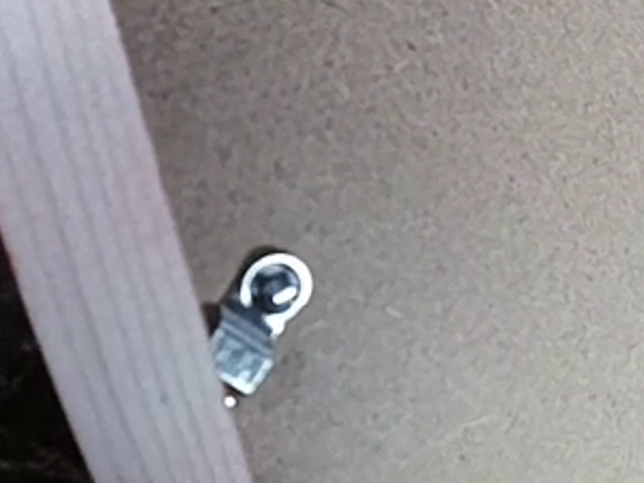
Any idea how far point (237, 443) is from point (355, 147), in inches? 1.5 in
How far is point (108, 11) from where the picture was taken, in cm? 7.0 cm
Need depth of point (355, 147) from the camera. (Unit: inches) 3.5 in
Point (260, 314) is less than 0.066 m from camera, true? Nope
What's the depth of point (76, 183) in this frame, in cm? 7.0 cm
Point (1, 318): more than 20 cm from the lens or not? Nope
